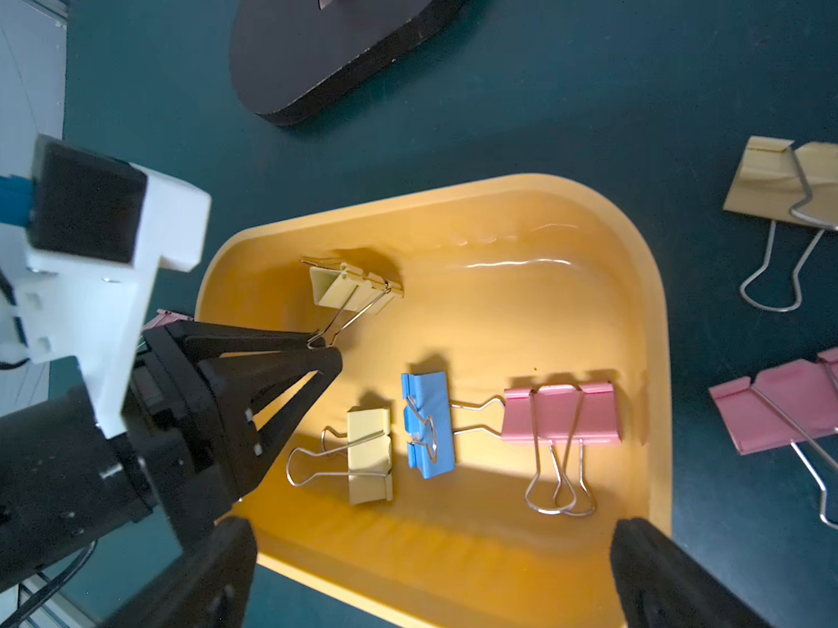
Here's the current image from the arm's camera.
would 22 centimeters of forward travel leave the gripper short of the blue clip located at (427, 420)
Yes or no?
no
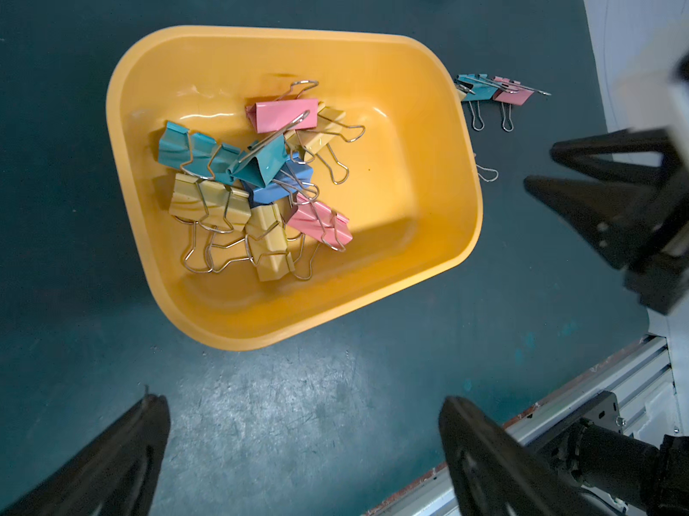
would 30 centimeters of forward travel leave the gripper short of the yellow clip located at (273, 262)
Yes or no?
no
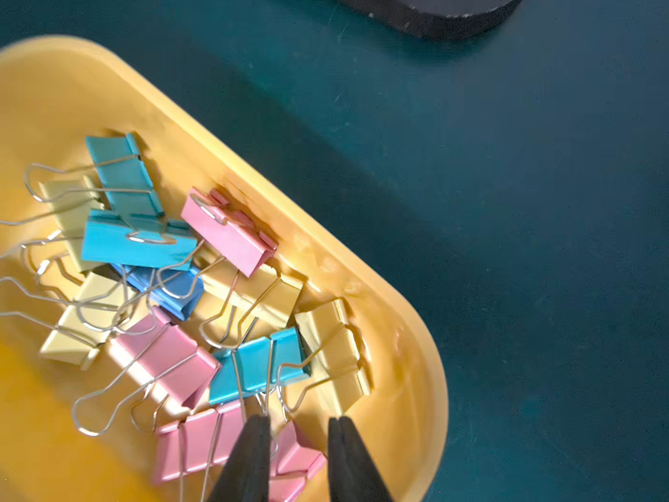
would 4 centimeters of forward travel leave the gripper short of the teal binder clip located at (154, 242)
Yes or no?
yes
